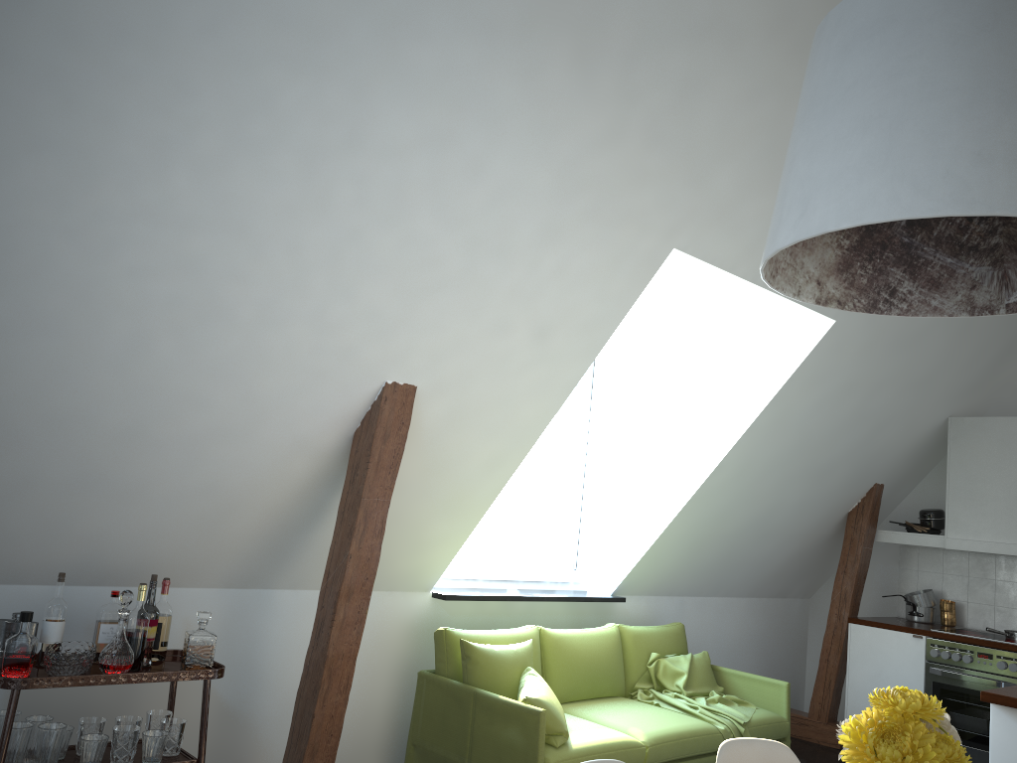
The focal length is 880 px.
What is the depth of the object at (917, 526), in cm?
644.3
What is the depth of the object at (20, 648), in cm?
291.0
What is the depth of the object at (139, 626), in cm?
317.2
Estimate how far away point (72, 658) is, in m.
2.955
